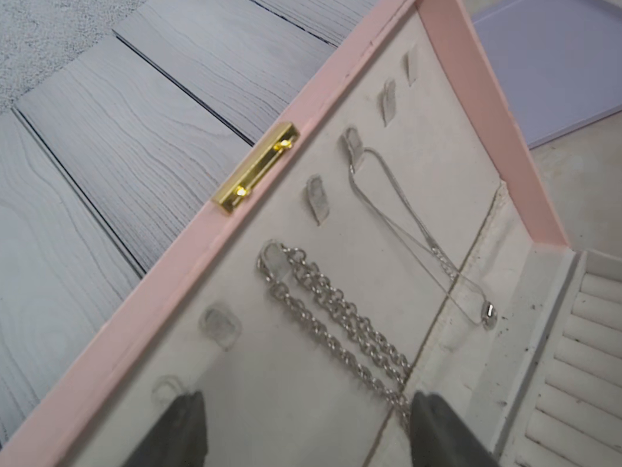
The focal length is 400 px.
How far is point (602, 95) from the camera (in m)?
0.374
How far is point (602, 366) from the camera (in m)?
0.193
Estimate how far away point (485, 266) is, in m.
0.208
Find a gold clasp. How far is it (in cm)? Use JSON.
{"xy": [276, 141], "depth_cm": 12.4}
